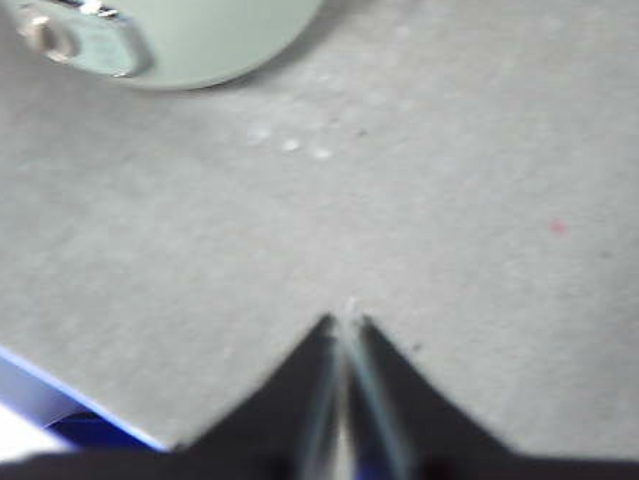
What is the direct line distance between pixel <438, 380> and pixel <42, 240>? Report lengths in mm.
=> around 293 mm
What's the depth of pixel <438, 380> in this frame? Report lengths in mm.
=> around 430 mm
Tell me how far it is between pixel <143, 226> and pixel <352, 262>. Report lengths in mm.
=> around 152 mm
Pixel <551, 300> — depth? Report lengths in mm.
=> around 442 mm
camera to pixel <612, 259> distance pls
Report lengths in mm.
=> around 449 mm
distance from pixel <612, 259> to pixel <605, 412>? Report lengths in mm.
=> around 104 mm
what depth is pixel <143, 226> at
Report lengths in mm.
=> around 477 mm
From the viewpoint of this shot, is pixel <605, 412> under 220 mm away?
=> no
